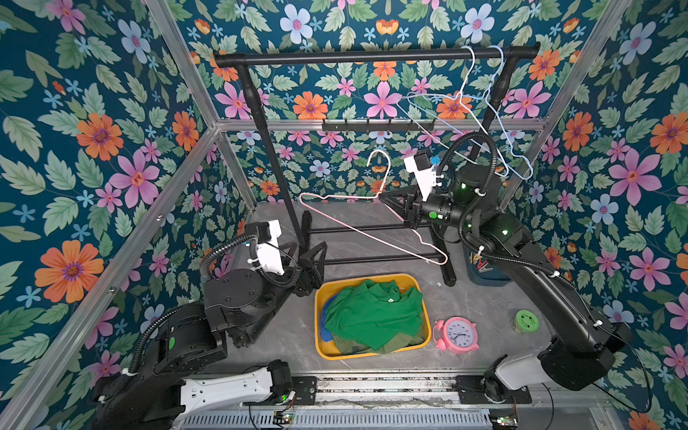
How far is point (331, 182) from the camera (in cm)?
118.0
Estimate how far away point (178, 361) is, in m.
0.337
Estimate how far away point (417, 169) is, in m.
0.495
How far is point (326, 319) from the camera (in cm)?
79.9
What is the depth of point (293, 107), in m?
0.908
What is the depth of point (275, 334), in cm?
86.6
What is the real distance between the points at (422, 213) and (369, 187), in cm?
70.1
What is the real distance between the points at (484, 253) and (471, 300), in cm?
54.7
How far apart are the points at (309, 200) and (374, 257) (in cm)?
44.5
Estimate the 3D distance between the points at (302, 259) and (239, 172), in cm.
84.0
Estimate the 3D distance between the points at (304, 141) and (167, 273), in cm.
63.3
